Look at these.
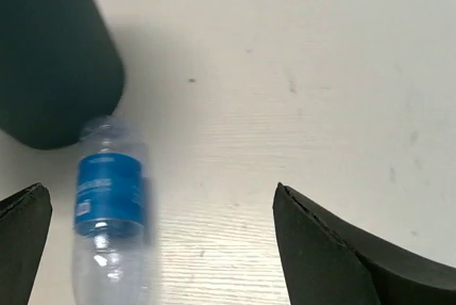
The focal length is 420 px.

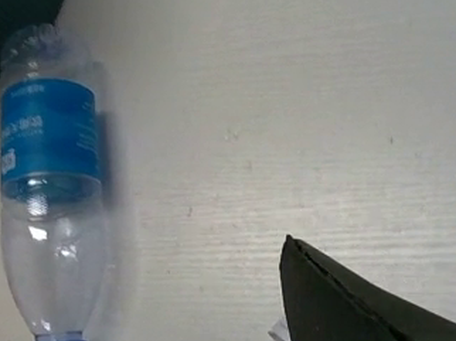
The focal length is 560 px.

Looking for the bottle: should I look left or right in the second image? Left.
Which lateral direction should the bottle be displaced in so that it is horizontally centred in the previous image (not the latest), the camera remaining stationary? Right.
